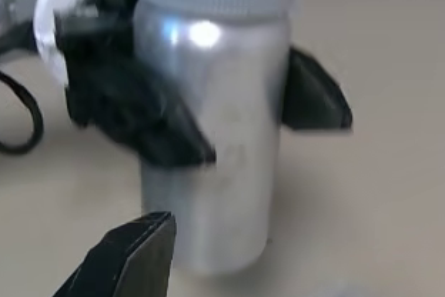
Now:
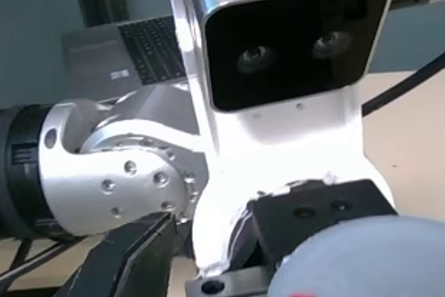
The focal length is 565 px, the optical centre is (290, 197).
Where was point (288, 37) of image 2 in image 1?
out of view
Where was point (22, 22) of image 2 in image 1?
out of view
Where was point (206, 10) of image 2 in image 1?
out of view
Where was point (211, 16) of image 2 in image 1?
out of view
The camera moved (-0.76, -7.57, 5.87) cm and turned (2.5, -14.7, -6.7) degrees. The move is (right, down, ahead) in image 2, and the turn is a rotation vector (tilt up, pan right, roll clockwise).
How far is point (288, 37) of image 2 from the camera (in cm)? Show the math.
Match in image 1: out of view, so can't triangulate
Estimated depth ≈ 14.0 cm
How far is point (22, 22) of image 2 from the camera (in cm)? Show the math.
Match in image 1: out of view, so can't triangulate
Estimated depth ≈ 117.8 cm
